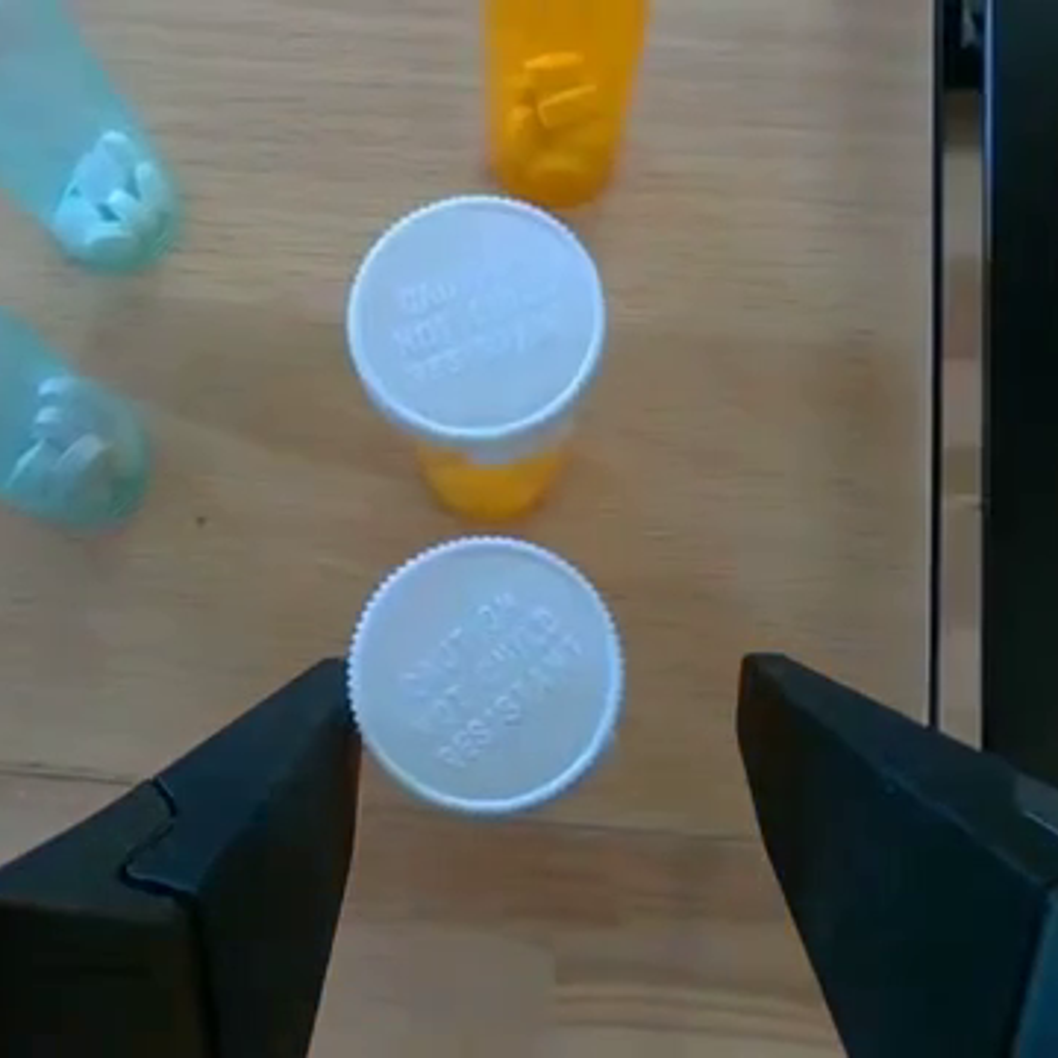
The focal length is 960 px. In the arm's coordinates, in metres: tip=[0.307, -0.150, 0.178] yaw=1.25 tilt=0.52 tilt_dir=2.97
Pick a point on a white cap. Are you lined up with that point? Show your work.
White cap: pixel (486, 645)
Spot straight below the gripper: (565, 693)
Error right in the image ≈ -0.008 m
Error up in the image ≈ 0.005 m
Image right, in the arm's axes = (cos(yaw), sin(yaw)) = (cos(1.25), sin(1.25)) = (0.315, 0.949)
Image up, in the arm's axes = (-sin(yaw), cos(yaw)) = (-0.949, 0.315)
Move = error right · image right + error up · image up = -0.008 · (0.315, 0.949) + 0.005 · (-0.949, 0.315) = (-0.007, -0.006) m
New position = tip + move = (0.307, -0.150) + (-0.007, -0.006) = (0.300, -0.156) m
Distance to move = √((-0.007)² + (-0.006)²) = 0.009 m
Lined up (within 0.02 m)? 0.009 < 0.02, so yes
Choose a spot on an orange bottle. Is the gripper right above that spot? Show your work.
Orange bottle: pixel (562, 45)
Spot straight below the gripper: (565, 693)
Error right in the image ≈ 0.001 m
Error up in the image ≈ 0.087 m
Image right, in the arm's axes = (cos(yaw), sin(yaw)) = (cos(1.25), sin(1.25)) = (0.315, 0.949)
Image up, in the arm's axes = (-sin(yaw), cos(yaw)) = (-0.949, 0.315)
Move = error right · image right + error up · image up = 0.001 · (0.315, 0.949) + 0.087 · (-0.949, 0.315) = (-0.082, 0.028) m
New position = tip + move = (0.307, -0.150) + (-0.082, 0.028) = (0.225, -0.122) m
Distance to move = √((-0.082)² + 0.028²) = 0.087 m
Lined up (within 0.02 m)? 0.087 ≥ 0.02, so no
